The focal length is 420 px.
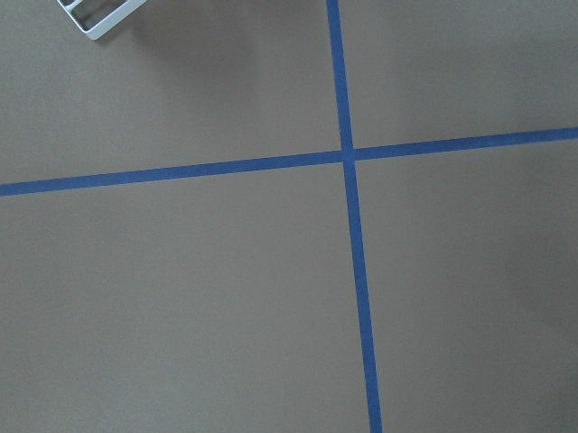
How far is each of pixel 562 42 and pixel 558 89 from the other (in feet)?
0.132

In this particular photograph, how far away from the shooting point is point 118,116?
14.08 inches

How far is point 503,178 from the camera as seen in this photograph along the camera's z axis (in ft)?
1.153

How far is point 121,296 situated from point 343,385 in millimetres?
202

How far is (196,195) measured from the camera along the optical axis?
356 millimetres

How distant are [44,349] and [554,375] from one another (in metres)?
0.431

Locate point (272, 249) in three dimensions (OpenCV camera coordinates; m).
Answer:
(-0.015, 0.026, 0.354)

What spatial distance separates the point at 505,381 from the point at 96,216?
1.218ft

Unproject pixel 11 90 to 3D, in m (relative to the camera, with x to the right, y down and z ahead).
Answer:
(-0.239, -0.111, 0.359)

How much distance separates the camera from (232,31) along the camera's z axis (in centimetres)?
35.6

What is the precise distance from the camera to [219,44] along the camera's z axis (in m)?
0.356

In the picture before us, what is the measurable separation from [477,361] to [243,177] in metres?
0.250

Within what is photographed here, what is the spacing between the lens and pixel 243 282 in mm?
355

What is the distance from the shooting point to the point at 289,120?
35.5 centimetres

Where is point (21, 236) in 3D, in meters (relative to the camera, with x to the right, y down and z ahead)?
(-0.230, 0.015, 0.358)

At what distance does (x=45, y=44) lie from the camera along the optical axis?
35.9 centimetres

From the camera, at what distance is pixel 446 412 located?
351mm

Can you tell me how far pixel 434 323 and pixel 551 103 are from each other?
8.25 inches
